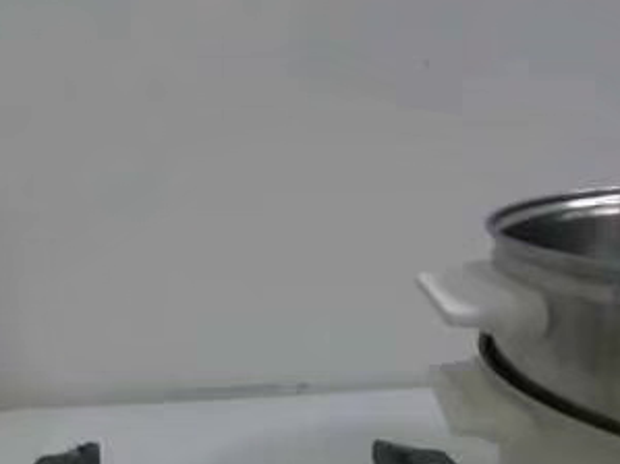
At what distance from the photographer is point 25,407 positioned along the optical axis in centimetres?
70.4

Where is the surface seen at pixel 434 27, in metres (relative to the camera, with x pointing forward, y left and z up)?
(0.682, -0.112, 0.189)

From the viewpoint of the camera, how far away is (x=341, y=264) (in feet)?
2.330

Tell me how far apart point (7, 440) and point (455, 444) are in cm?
41.7

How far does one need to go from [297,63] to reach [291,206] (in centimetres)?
13.7

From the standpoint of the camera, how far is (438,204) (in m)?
0.709

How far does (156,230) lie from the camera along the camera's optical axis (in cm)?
68.9

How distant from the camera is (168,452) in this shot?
58.7 centimetres

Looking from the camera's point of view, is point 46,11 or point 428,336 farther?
point 428,336

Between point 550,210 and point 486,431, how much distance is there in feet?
0.594

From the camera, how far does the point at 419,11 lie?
2.228 feet

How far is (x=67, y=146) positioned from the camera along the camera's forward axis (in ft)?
2.199

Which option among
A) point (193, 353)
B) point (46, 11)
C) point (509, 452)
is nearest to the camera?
point (509, 452)

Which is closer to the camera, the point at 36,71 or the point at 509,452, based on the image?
the point at 509,452

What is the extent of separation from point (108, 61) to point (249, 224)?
213 mm

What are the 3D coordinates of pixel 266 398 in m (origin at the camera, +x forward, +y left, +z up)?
(0.697, 0.046, -0.173)

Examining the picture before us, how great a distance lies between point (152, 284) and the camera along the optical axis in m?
0.697

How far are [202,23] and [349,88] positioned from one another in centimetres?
15.4

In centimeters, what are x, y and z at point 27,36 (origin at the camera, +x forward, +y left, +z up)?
(65.2, 27.7, 19.3)

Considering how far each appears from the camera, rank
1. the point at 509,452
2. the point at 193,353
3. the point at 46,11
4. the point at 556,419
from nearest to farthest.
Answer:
the point at 556,419, the point at 509,452, the point at 46,11, the point at 193,353

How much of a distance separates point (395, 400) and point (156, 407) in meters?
0.243

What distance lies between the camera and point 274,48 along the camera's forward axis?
673mm

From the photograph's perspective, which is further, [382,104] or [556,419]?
[382,104]
